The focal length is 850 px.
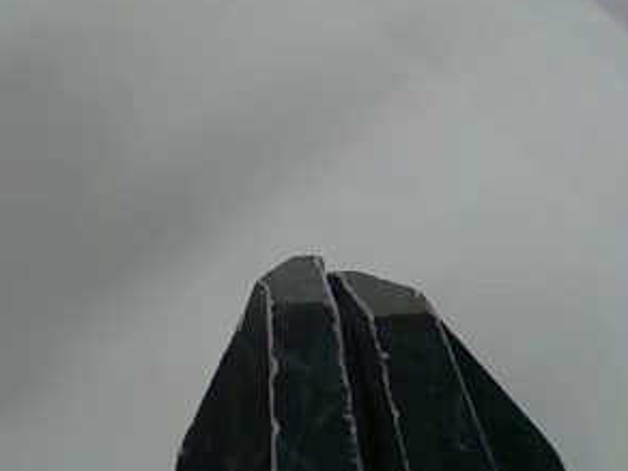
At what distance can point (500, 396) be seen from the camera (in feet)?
0.24

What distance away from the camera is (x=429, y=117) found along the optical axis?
0.578 feet

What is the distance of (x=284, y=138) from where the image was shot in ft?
0.55

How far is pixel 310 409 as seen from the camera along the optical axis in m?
0.07

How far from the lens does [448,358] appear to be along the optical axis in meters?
0.07

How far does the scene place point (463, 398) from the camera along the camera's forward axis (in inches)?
2.78
